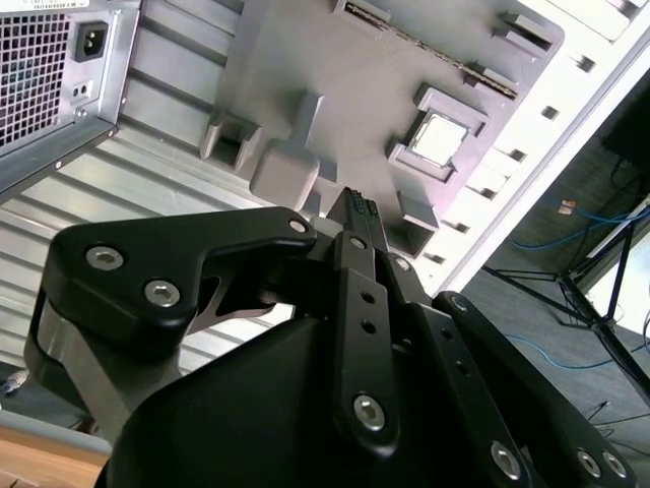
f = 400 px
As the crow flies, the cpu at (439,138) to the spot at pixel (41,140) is 281 millimeters.
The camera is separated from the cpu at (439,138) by 314 millimeters.
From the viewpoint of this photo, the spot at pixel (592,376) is 1712 millimeters away.
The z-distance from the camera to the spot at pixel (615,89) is 309 millimeters.
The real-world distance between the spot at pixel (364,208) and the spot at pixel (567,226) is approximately 1419 millimeters.
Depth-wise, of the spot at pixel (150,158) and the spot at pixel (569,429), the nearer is the spot at pixel (569,429).
